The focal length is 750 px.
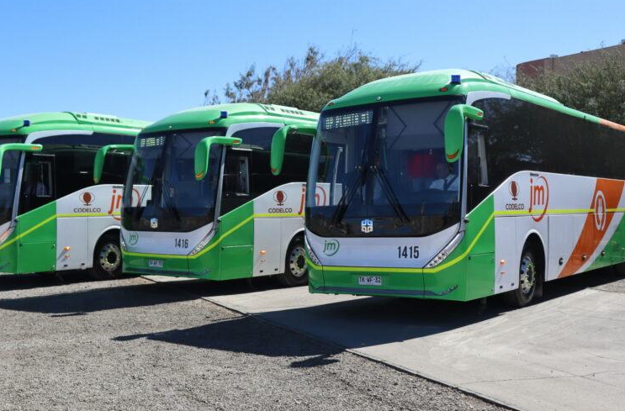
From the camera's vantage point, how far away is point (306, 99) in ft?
126

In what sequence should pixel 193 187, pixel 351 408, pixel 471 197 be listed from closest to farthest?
pixel 351 408, pixel 471 197, pixel 193 187

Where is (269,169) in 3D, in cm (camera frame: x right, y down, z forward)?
(-82, -69, 1442)

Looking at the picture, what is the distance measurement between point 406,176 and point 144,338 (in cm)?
392

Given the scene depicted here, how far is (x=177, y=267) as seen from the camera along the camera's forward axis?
1319 centimetres

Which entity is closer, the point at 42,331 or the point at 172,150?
the point at 42,331

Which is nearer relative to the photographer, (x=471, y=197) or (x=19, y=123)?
(x=471, y=197)

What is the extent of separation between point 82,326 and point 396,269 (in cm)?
441

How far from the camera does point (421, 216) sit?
9.61m

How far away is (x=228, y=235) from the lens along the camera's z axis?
523 inches

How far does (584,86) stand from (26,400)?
21.6 meters

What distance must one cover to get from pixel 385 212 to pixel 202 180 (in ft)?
14.5

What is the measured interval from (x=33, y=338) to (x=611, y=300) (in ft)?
29.8

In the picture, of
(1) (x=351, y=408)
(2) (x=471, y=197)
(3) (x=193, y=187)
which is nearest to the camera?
(1) (x=351, y=408)

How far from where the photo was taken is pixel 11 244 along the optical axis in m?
14.5

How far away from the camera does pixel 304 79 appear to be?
42.4 meters

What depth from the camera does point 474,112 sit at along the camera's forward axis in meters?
9.61

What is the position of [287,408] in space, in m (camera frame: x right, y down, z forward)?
(-0.20, 1.64, 6.10)

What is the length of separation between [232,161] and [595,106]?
1424 cm

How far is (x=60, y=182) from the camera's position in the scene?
15.4m

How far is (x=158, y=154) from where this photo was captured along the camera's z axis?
13.6 meters

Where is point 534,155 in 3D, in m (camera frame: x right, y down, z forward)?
(3.45, -0.77, 11.68)
